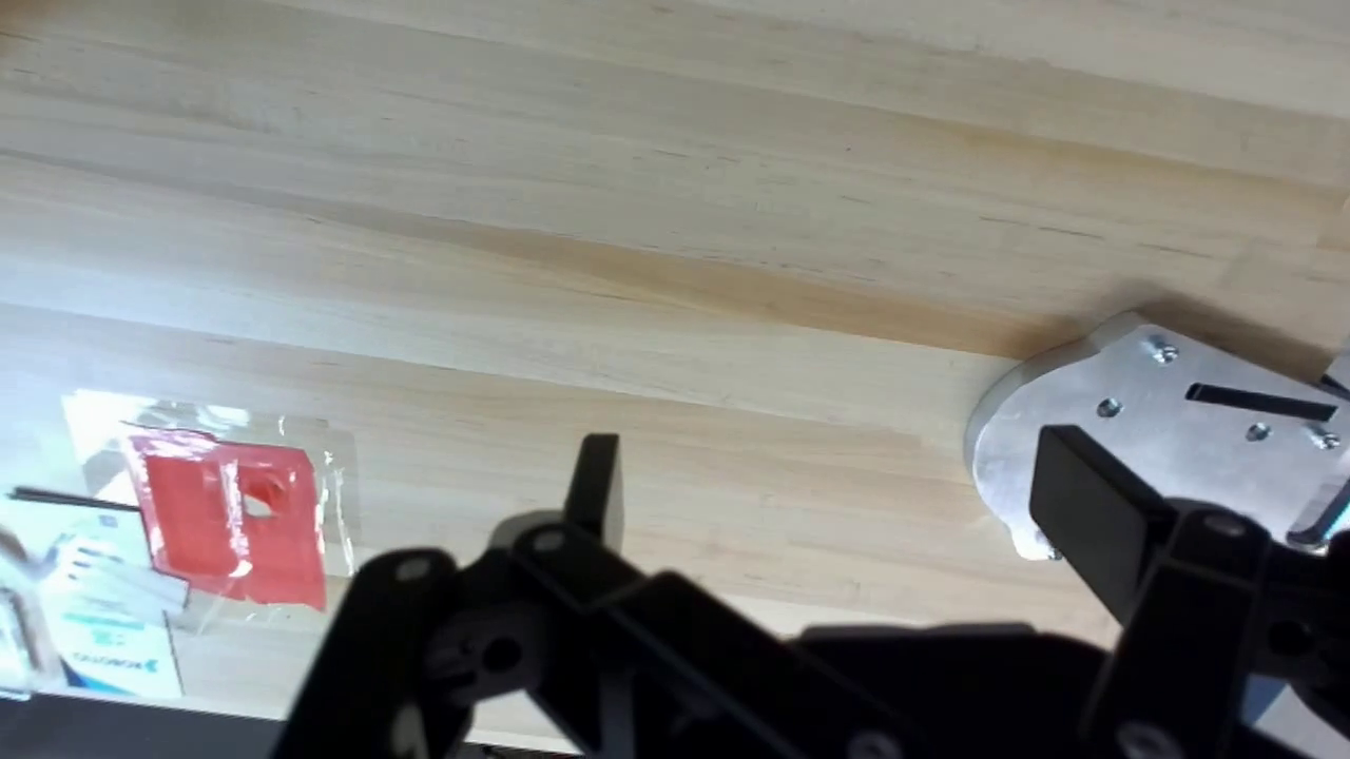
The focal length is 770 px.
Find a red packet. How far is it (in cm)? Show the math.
Position in the image: (227, 497)
Opposite edges: (140, 505), (320, 529)
Size in pixels = √((320 − 140)² + (529 − 505)²) = 182 px
Actual size ≈ 12.8 cm
Depth = focal length × actual size ÷ size in pixels = 770 × 12.8 ÷ 182 = 54.2 cm
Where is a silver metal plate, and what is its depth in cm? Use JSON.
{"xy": [1245, 460], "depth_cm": 48.7}
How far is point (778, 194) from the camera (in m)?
0.43
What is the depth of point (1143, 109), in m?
0.40
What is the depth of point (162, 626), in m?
0.62
